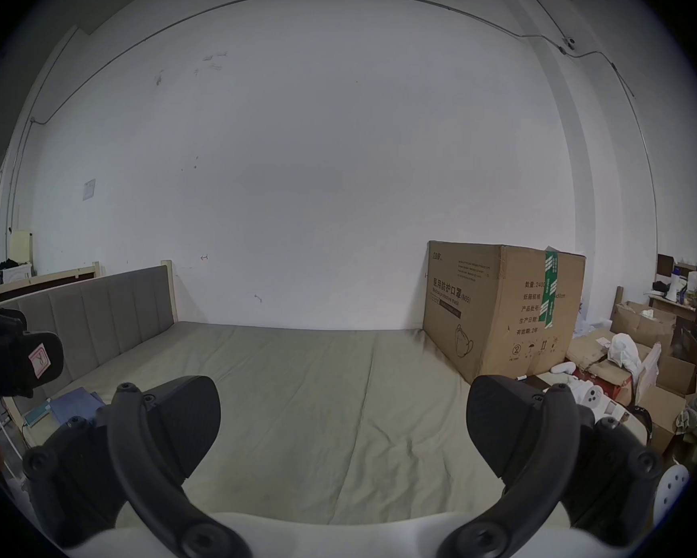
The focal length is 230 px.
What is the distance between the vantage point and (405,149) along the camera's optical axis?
107.7cm

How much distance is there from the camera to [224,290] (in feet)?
3.818

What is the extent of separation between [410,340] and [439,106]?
135.1 cm

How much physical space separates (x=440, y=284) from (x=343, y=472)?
888mm

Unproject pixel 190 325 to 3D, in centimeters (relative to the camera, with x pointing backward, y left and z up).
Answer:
(-110.2, 91.5, -27.9)

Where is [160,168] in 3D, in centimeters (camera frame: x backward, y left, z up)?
(-100.4, 119.9, 70.0)

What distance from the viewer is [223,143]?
101.9cm

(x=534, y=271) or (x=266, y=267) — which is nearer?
(x=534, y=271)

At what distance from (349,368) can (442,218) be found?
0.902 metres

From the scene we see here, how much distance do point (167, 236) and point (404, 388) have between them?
149.1 centimetres

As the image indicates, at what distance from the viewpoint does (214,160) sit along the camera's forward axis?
1034 mm

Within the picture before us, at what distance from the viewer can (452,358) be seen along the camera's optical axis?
2.823ft

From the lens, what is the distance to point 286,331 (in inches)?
45.17

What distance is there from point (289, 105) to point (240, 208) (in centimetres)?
64.9

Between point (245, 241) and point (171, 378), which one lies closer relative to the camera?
point (171, 378)

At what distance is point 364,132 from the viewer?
41.50 inches

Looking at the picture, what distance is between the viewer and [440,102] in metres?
1.019

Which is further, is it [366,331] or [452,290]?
[366,331]

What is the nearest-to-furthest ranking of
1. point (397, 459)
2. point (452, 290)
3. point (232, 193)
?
point (397, 459) → point (452, 290) → point (232, 193)

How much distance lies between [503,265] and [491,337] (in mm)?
234

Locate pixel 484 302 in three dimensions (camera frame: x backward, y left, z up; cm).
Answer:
(-67.8, -45.7, -7.9)

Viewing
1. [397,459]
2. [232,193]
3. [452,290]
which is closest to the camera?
[397,459]

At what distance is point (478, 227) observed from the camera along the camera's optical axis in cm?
116.7
